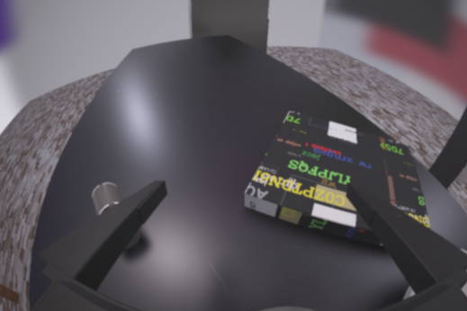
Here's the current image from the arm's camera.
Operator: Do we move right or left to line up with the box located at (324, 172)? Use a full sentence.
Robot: To center on the box located at (324, 172), the arm must translate right.
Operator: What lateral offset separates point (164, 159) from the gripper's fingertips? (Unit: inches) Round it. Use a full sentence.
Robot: The off-center distance of point (164, 159) from the gripper centerline is 5 in to the left.
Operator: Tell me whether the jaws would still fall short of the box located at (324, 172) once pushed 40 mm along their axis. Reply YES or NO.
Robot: YES
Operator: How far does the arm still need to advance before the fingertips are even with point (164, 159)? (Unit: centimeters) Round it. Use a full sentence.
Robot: In the gripper's forward direction, the gap from the tips to point (164, 159) measures 12 cm.
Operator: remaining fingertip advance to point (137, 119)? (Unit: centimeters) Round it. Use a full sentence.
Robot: Depth-wise, along the approach, point (137, 119) lies in front of the fingers by 20 cm.
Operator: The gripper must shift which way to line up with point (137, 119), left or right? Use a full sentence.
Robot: The side of the gripper that point (137, 119) is on is the left.
